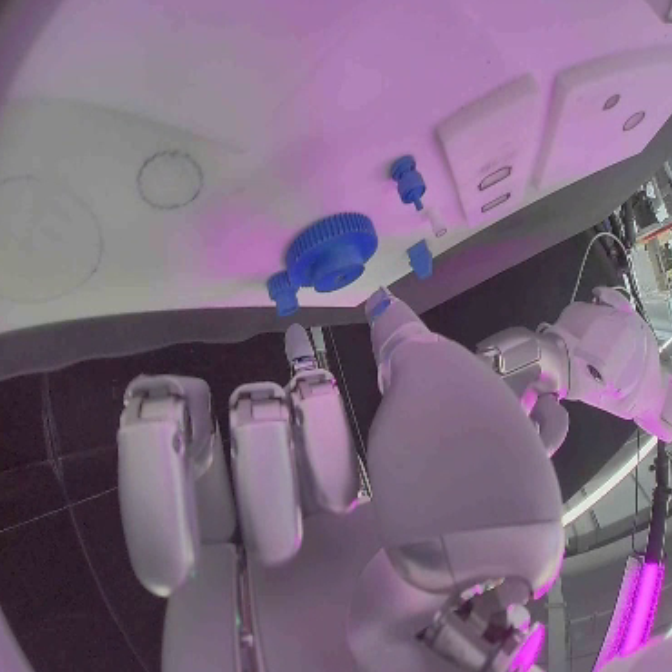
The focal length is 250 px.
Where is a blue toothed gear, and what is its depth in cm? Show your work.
Location: (327, 255)
Edges: (289, 275), (375, 232)
Apparent span = √((375 − 289)² + (275 − 232)²) = 96 px
True span ≈ 5.7 cm
Depth = focal length × true span ÷ apparent span = 250 × 5.7 ÷ 96 = 14.8 cm
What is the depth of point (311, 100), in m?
0.061
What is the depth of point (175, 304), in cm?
12.9
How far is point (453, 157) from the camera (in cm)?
10.6
